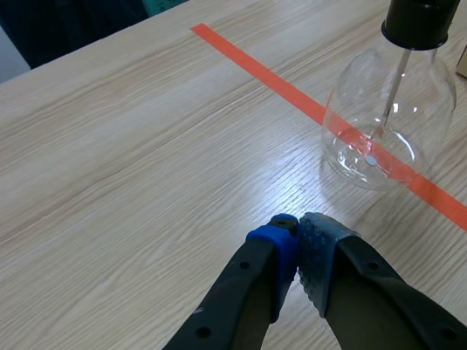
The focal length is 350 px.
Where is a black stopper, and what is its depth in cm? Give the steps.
Location: (417, 24)
Edges: (382, 24), (449, 24)
Size in pixels = 449 - 382 = 67 px
True size ≈ 3.7 cm
Depth = focal length × true size / size in pixels = 350 × 3.7 / 67 = 19.3 cm
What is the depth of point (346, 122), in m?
0.25
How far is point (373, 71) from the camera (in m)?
0.22
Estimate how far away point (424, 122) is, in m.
0.24
